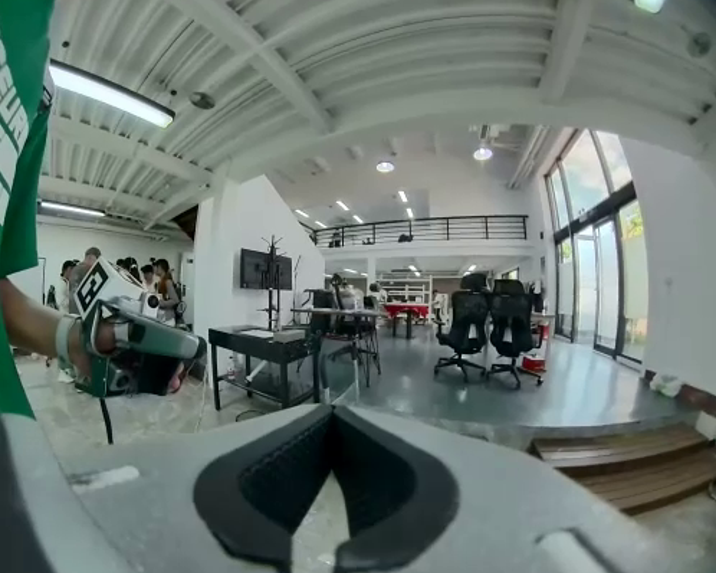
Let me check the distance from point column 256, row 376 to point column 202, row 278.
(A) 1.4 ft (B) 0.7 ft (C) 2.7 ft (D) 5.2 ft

(D) 5.2 ft

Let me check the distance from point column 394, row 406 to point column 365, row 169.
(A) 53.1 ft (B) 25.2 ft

(B) 25.2 ft

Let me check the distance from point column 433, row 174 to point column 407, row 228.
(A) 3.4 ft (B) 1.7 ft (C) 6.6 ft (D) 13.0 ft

(C) 6.6 ft

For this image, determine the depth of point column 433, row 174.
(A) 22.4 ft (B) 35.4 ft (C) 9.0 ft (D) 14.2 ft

(A) 22.4 ft

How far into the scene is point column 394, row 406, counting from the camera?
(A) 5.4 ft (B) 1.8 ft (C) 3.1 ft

(A) 5.4 ft

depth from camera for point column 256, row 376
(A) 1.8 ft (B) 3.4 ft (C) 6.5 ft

(C) 6.5 ft

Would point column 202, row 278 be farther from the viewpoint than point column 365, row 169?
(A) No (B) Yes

(A) No

